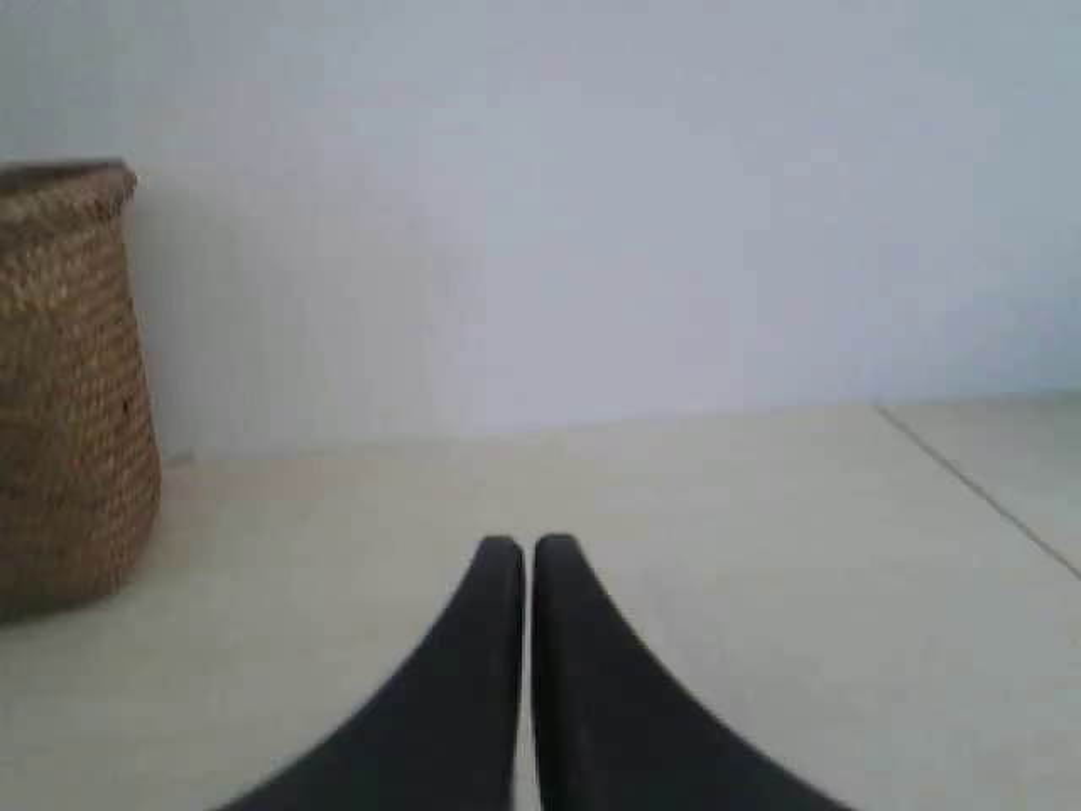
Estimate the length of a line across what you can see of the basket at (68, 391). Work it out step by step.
Actual size ≈ 29.5 cm
Opposite edges: (81, 161), (81, 604)
Apparent size = 604 - 161 = 443 px
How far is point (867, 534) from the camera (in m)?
0.554
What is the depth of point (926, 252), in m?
0.675
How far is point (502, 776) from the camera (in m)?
0.063
